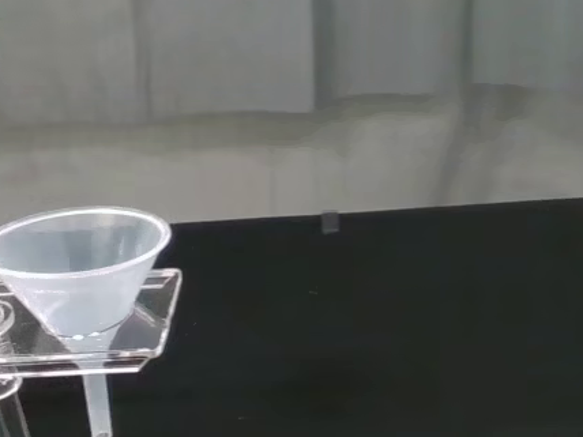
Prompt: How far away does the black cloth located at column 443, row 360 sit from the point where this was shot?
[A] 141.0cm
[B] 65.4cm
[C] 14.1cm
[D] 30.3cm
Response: [B]

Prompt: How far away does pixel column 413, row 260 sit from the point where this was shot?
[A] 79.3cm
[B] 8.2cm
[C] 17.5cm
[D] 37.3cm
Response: [A]

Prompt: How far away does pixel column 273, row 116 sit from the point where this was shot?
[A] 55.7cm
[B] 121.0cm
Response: [B]

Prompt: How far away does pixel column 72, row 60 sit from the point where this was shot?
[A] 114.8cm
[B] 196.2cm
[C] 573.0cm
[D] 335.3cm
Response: [A]

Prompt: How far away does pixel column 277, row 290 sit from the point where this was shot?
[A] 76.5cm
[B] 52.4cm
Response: [A]

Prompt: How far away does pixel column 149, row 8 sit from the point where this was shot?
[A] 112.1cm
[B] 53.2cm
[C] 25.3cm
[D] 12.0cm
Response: [A]

